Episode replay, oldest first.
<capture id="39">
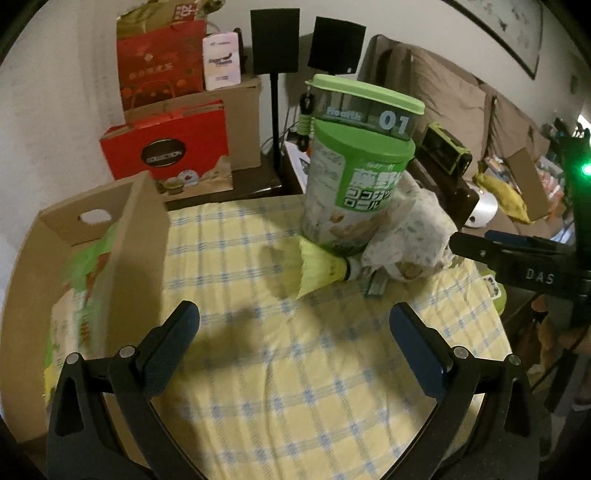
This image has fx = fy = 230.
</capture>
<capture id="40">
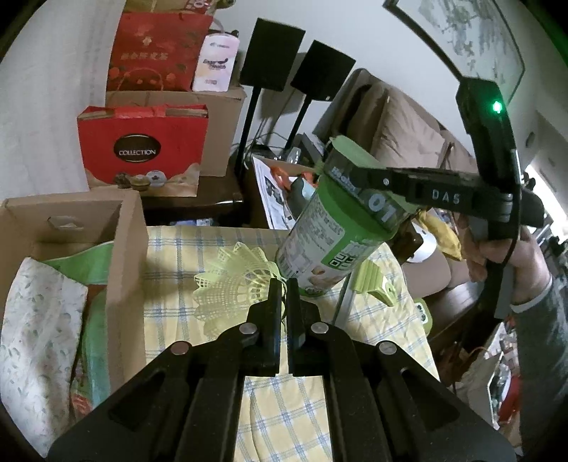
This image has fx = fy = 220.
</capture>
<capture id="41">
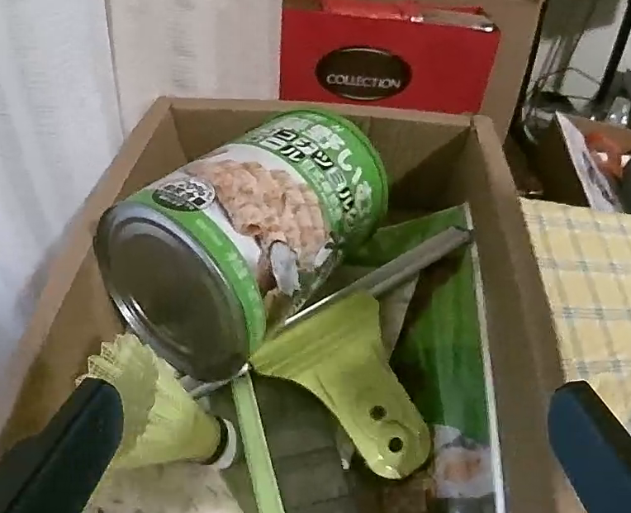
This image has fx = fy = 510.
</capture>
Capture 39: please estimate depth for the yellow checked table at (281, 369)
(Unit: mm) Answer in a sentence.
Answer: Its depth is about 182mm.
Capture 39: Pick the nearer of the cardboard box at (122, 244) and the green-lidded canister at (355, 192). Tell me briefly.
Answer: Should be the cardboard box.
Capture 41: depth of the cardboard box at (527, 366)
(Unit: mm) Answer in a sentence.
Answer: It's 205mm away.
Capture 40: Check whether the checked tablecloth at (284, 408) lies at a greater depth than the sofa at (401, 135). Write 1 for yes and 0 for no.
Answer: 0
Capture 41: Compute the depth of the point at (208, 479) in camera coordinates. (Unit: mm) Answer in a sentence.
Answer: I'd estimate 215mm.
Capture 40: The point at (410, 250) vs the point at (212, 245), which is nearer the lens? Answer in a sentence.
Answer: The point at (212, 245) is in front.
